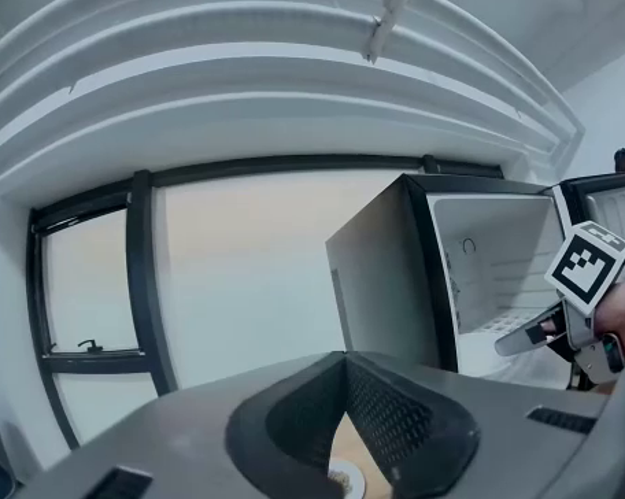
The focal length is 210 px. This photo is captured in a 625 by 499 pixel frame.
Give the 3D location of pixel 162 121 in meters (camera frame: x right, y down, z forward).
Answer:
(-0.625, -0.516, 0.688)

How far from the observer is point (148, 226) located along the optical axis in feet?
2.86

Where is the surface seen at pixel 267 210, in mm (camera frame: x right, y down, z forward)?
(-220, -191, 1010)

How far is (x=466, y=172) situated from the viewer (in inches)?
48.96

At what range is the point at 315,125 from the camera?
84.2 cm

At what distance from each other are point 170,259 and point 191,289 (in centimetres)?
17.8

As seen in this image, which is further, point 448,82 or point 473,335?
point 448,82

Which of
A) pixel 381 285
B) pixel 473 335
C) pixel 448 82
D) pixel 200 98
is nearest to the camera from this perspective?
pixel 381 285

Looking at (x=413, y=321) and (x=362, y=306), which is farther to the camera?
(x=362, y=306)

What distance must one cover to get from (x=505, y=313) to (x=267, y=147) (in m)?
1.11

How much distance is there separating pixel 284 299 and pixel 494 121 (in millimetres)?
1866

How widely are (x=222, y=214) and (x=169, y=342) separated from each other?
2.142 feet

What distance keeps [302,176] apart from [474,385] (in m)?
1.11

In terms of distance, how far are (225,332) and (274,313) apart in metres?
0.24

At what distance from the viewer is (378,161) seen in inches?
44.97

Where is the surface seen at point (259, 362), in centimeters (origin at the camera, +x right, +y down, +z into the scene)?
(-24.9, 51.2, 87.4)

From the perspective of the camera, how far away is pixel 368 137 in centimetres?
96.8

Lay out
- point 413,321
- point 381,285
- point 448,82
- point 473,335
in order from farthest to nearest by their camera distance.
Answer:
1. point 448,82
2. point 473,335
3. point 381,285
4. point 413,321

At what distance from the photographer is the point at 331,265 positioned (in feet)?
1.59

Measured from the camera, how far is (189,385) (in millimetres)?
813

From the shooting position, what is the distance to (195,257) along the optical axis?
0.92 metres

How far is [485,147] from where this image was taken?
1074mm

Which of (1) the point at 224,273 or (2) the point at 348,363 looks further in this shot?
(1) the point at 224,273
